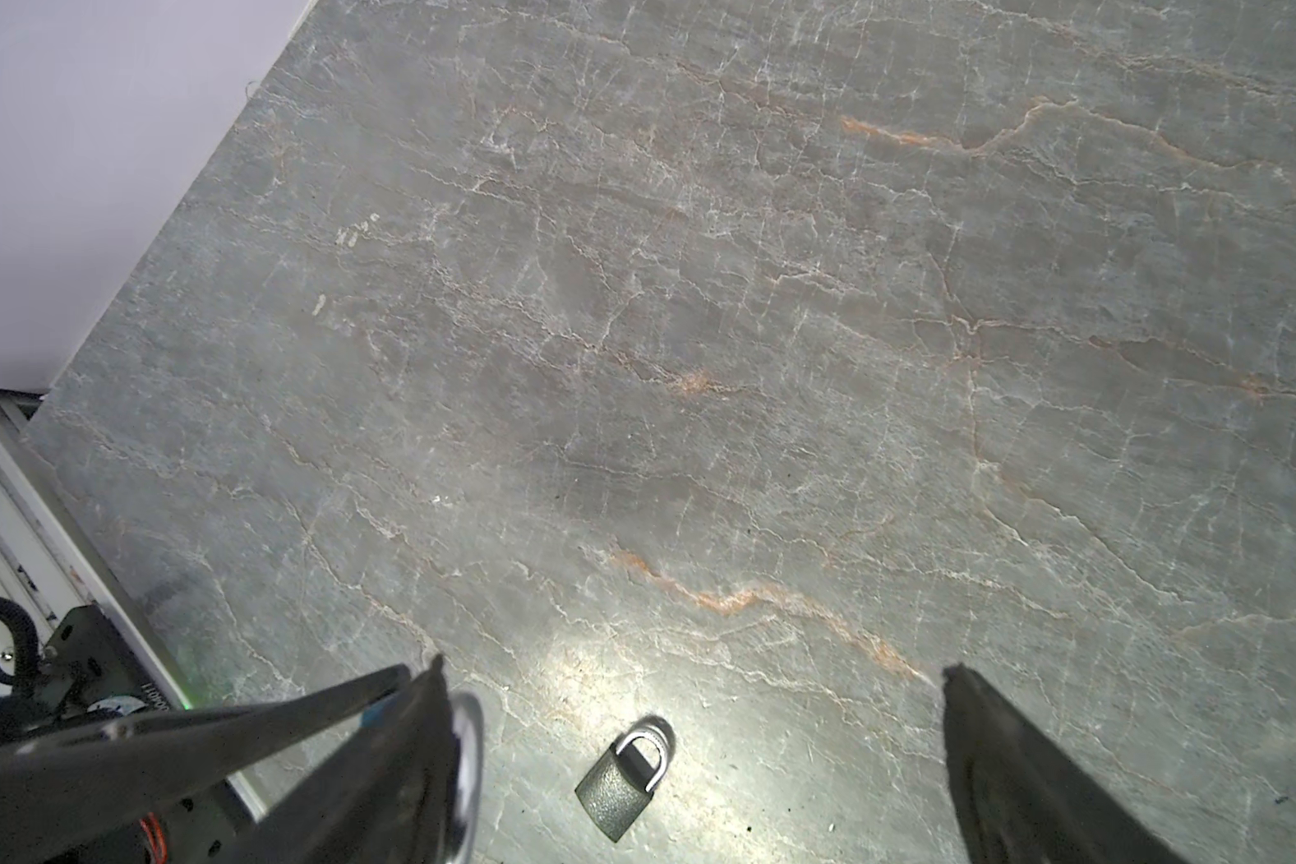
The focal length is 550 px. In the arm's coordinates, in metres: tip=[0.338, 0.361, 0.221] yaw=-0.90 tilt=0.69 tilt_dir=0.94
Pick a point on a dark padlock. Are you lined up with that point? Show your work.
Dark padlock: pixel (623, 779)
Going straight down, the gripper lands at: (773, 566)
Error right in the picture ≈ -0.082 m
Error up in the picture ≈ -0.101 m
Picture right, in the arm's axes = (cos(yaw), sin(yaw)) = (cos(-0.90), sin(-0.90)) = (0.622, -0.783)
Picture up, in the arm's axes = (-sin(yaw), cos(yaw)) = (0.783, 0.622)
Move = error right × picture right + error up × picture up = -0.082 × (0.622, -0.783) + (-0.101) × (0.783, 0.622) = (-0.130, 0.001) m
Target = tip + move = (0.338, 0.361) + (-0.130, 0.001) = (0.208, 0.362) m
Length of the move = √((-0.130)² + 0.001²) = 0.130 m
Lined up (within 0.02 m)? 0.130 ≥ 0.02, so no
